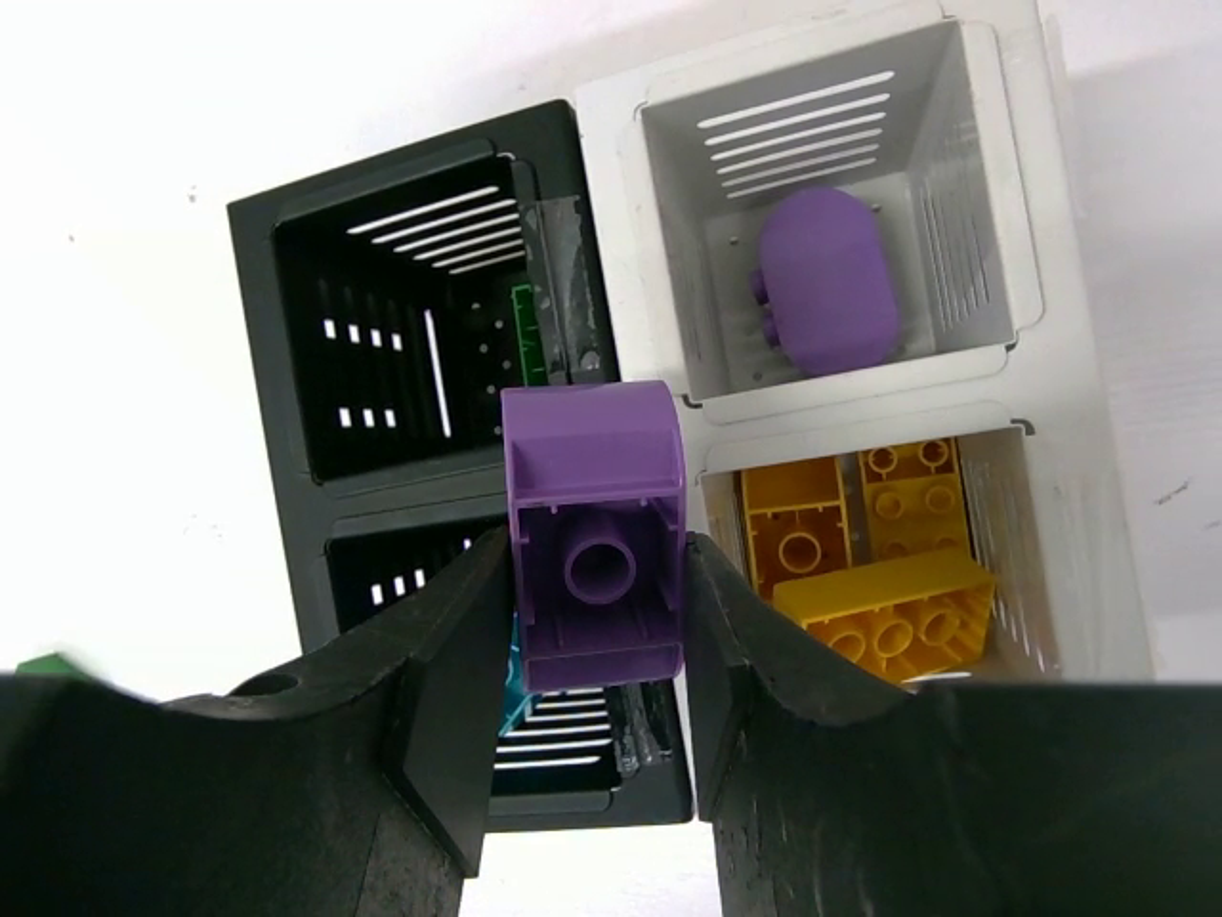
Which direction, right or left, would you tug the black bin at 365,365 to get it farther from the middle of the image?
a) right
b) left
b
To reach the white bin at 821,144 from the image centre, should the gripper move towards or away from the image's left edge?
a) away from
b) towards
a
